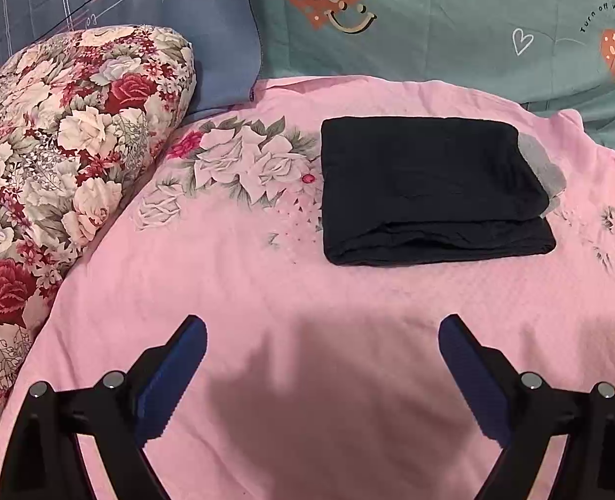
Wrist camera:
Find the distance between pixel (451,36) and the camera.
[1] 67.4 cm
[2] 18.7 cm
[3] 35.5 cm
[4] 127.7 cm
[3] 35.5 cm

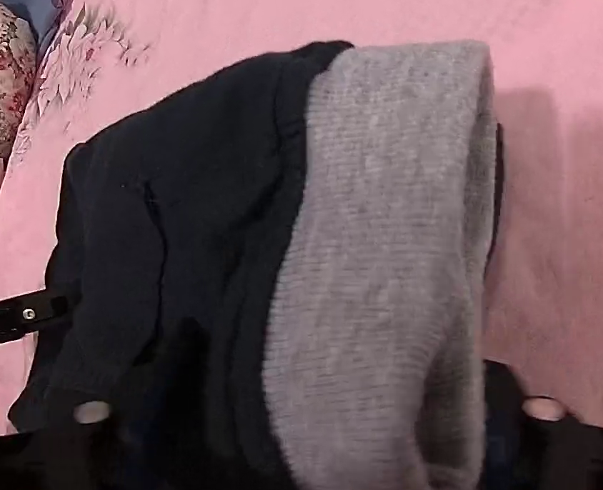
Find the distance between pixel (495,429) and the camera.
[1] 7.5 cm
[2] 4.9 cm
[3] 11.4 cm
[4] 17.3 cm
[1] 7.5 cm

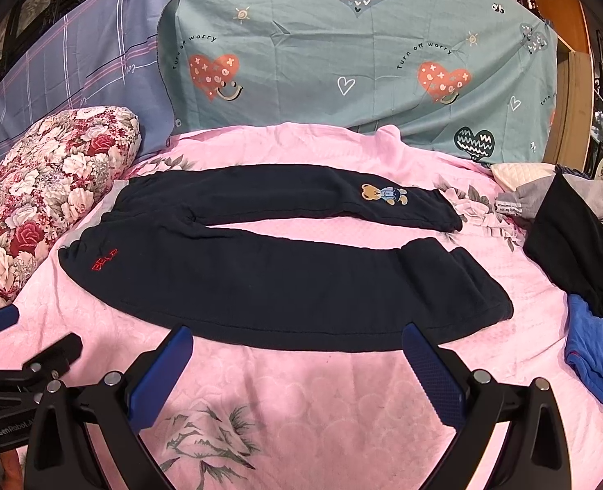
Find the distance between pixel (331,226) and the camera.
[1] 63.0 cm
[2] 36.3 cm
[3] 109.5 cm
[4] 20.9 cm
[2] 36.3 cm

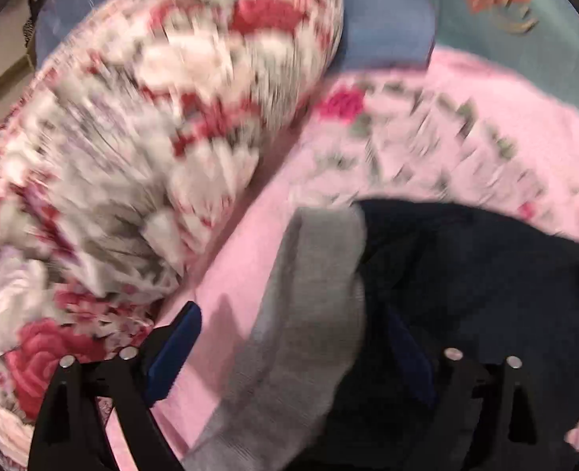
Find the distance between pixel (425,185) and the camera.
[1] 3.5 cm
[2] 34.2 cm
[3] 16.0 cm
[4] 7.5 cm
[3] 16.0 cm

